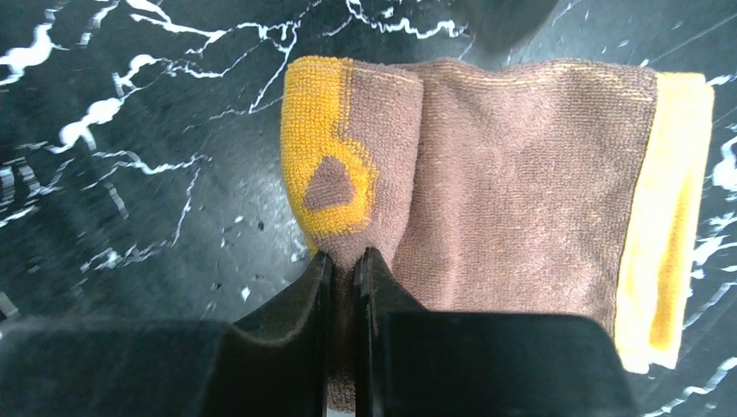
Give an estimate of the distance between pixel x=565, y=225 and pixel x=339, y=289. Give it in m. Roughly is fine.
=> About 0.10 m
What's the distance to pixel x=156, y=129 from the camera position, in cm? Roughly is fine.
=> About 16 cm
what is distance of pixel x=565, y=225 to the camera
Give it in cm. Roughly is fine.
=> About 16 cm
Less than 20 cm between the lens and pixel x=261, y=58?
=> Yep
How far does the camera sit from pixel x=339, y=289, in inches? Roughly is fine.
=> About 5 in
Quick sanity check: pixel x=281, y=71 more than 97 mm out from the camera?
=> Yep
